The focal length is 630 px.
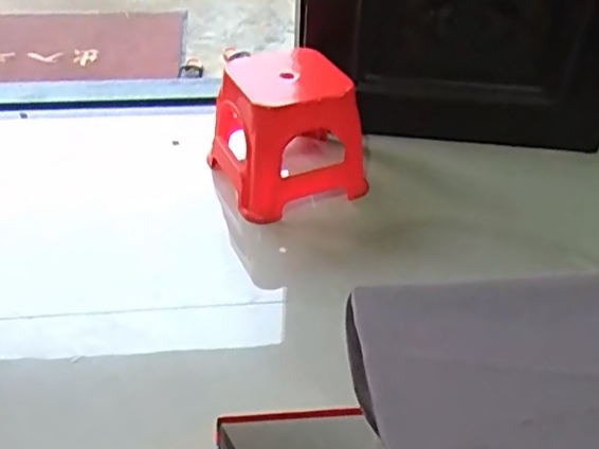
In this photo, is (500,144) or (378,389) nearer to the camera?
(378,389)

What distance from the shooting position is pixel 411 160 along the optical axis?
1.72 metres

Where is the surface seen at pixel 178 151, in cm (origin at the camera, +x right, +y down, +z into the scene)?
(-33.0, -19.8, 173.1)

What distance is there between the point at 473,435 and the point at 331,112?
0.99 m

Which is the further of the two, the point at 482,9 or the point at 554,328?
the point at 482,9

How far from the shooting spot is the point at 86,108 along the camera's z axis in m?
2.02

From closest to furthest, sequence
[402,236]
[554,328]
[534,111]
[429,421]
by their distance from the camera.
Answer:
[429,421]
[554,328]
[402,236]
[534,111]

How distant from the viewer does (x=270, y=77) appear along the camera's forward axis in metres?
1.42

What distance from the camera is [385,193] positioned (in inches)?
69.90

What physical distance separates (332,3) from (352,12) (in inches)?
2.34

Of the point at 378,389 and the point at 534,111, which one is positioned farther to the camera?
the point at 534,111

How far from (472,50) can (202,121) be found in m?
0.71

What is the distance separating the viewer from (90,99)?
203.7 cm

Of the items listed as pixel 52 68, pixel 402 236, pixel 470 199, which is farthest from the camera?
pixel 52 68

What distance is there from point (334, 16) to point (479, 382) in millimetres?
1188

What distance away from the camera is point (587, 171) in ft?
5.18

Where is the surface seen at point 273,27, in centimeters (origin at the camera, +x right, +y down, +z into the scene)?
(-10.4, -78.9, 253.9)

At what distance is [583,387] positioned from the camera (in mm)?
466

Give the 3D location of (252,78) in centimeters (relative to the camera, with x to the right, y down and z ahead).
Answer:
(-10.4, -32.3, 140.8)

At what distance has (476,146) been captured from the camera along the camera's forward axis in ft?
5.53

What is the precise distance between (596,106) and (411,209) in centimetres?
53.9

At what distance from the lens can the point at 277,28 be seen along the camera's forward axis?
2.56 meters

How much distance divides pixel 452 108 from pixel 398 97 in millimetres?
139
